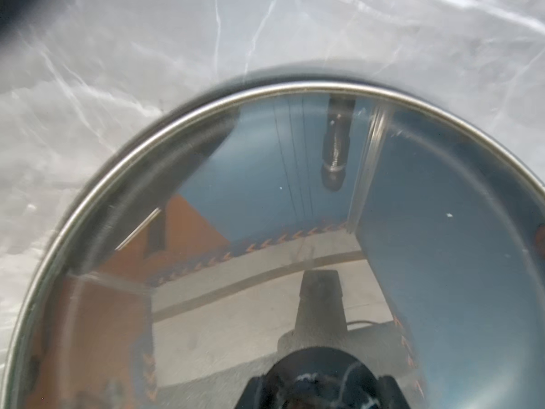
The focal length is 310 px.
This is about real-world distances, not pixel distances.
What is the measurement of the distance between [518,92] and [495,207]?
63 millimetres

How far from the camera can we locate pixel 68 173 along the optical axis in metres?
0.178

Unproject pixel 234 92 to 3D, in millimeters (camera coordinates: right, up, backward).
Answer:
(-18, 55, -170)

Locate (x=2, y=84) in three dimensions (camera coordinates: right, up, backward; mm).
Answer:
(-138, 57, -190)

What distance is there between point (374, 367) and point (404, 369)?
0.047 ft

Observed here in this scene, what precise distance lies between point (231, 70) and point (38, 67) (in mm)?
102

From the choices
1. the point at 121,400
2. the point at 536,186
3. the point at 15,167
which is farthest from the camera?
the point at 15,167

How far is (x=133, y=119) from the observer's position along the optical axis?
0.176m

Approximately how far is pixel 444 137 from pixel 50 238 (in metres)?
0.201

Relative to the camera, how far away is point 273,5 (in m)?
0.173

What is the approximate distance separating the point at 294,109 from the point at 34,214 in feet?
0.461

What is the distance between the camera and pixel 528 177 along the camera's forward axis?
12.6 centimetres

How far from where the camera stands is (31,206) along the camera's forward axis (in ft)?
0.585

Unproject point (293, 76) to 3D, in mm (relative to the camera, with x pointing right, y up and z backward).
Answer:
(13, 63, -166)

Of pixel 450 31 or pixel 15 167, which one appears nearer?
pixel 450 31

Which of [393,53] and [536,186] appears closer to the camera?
[536,186]

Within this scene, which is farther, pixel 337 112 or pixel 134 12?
pixel 134 12

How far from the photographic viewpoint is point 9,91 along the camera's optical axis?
0.618ft

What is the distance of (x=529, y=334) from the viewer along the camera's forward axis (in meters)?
0.124

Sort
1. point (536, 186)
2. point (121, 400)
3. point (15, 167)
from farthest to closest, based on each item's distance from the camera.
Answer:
point (15, 167), point (121, 400), point (536, 186)

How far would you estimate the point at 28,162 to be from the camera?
0.596ft

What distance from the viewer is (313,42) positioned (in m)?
0.167
